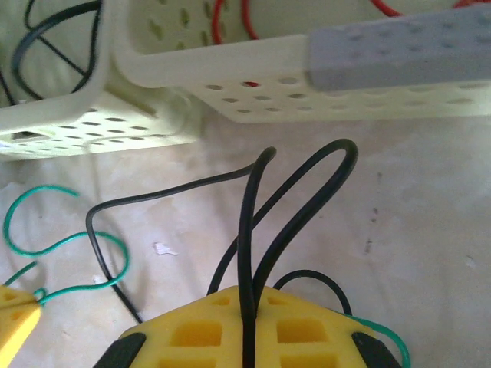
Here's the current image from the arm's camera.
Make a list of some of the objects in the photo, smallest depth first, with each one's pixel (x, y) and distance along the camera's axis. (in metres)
1. white plastic basket: [159, 43], 0.111 m
2. white plastic basket: [110, 113], 0.122 m
3. red cable: [215, 26], 0.144 m
4. red cable: [245, 14], 0.173 m

